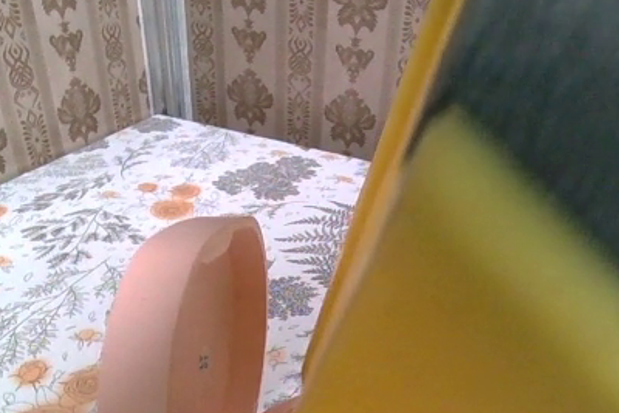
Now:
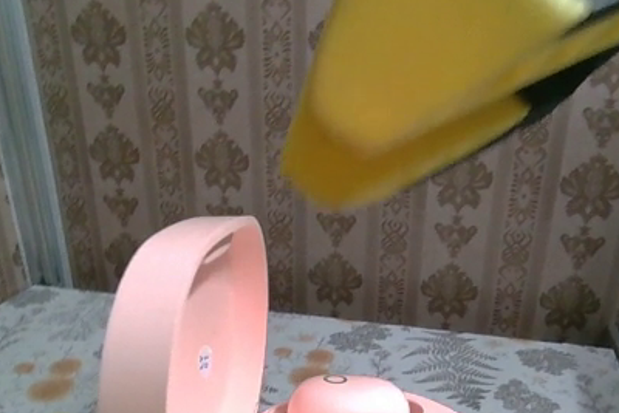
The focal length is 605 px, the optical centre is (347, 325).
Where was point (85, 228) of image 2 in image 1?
[211, 60]
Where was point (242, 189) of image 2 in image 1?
[376, 30]
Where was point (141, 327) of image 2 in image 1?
moved
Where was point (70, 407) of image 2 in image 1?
hidden
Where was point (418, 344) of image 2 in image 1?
hidden
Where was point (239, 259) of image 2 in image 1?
moved
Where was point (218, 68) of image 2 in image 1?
out of view
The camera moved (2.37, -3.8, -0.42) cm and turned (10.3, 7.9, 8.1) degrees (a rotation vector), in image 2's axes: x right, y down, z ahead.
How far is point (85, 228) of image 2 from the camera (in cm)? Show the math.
In image 1: (211, 60)
Lens distortion: small
Without the rotation = (211, 60) rotated by (-10.3, -7.9, -8.1) degrees = (102, 199)
Disparity in y = 199 - 228 = -29 px
Pixels from centre = 199 - 325 = -126 px
Depth = (focal length * move down - pixels from centre * move ahead) / disparity = (605 * (-3.8) - (-126) * (-0.42)) / (-29) = (-2299 - 52.92) / (-29) = -2351.92 / (-29) = 81.1 cm
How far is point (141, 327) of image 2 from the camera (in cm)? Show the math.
In image 1: it moved, so can't triangulate
Depth by eye ~ 6.3 cm
